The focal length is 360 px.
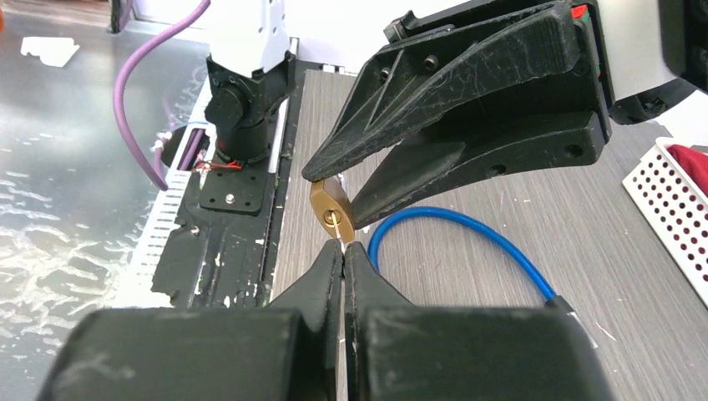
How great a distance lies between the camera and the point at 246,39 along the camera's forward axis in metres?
0.324

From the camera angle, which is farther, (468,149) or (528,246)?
(528,246)

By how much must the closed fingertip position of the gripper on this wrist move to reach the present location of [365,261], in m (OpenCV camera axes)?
(0.008, 0.000, -0.033)

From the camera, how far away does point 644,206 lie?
20.71 inches

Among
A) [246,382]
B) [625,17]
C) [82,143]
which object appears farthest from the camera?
[82,143]

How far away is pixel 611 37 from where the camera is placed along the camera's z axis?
0.136m

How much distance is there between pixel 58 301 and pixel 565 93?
41.8cm

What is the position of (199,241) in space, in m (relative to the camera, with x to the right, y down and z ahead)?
(-0.160, 0.039, 0.386)

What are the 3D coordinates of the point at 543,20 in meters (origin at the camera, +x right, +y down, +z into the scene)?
(0.066, -0.062, 0.121)

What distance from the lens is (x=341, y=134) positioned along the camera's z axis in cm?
18.0

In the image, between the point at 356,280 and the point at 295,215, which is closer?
the point at 356,280

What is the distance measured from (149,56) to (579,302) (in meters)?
0.698

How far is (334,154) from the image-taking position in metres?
0.169

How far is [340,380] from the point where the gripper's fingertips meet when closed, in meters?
0.065

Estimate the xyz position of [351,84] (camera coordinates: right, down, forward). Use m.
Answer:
(0.004, -0.204, 0.614)

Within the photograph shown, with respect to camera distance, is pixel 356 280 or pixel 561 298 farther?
pixel 561 298

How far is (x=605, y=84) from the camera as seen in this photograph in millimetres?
149

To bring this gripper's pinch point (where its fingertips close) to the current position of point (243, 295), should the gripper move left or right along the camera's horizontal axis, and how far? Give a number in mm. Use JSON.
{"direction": "left", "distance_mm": 103}

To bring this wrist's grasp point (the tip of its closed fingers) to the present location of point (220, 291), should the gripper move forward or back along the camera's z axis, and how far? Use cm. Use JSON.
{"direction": "forward", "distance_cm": 21.1}

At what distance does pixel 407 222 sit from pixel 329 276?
0.358 meters

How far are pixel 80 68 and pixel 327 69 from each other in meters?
0.383

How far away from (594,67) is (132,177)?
0.451 m

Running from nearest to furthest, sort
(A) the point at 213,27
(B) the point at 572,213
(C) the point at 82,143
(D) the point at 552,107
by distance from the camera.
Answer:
(D) the point at 552,107, (A) the point at 213,27, (C) the point at 82,143, (B) the point at 572,213

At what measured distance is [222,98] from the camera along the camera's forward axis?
36.2 cm

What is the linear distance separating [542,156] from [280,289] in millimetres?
286

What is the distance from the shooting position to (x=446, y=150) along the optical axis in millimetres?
180

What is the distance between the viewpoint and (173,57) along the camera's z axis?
1.885ft
